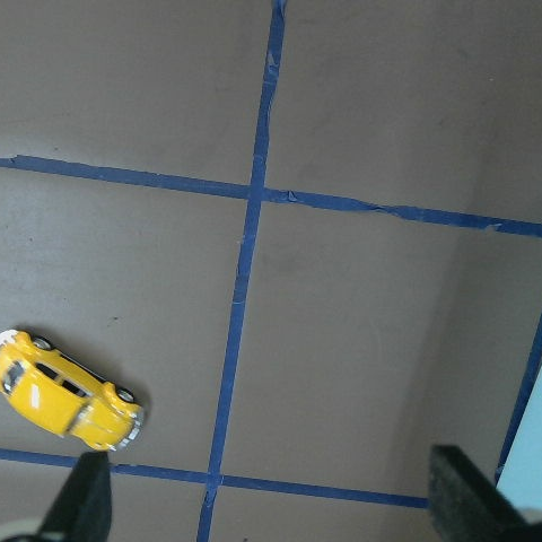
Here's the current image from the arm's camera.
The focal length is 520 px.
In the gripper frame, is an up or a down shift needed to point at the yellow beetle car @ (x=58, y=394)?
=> Move down.
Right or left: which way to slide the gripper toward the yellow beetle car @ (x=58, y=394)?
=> From what I can see, left.
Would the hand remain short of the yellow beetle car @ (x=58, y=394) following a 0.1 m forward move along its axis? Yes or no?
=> yes
